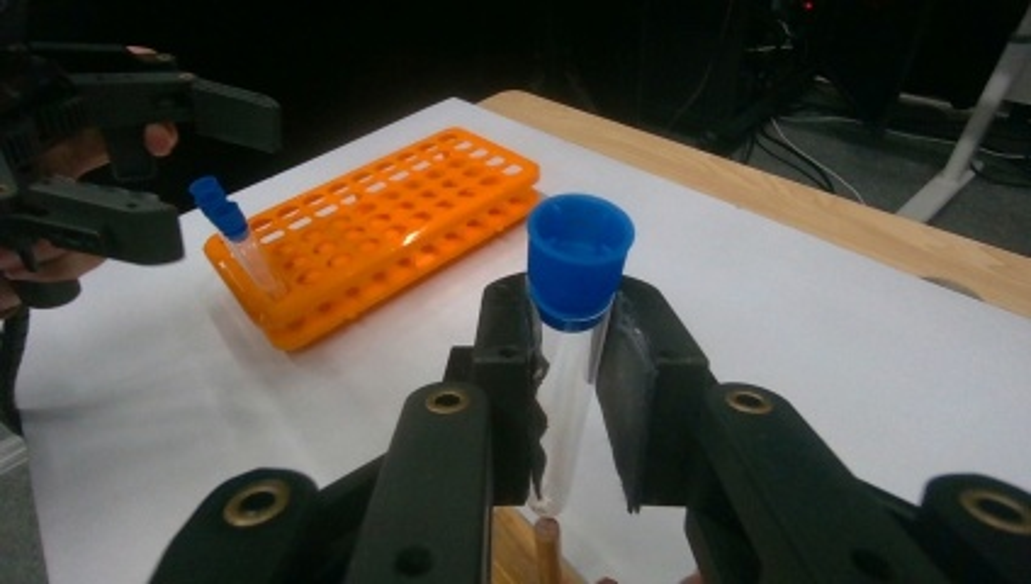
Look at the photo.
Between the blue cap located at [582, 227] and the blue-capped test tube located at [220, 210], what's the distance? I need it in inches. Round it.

Roughly 11 inches

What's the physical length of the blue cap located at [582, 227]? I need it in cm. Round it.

Roughly 2 centimetres

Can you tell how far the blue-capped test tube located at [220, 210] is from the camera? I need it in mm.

Roughly 294 millimetres

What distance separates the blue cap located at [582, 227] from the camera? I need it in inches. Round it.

Roughly 3 inches

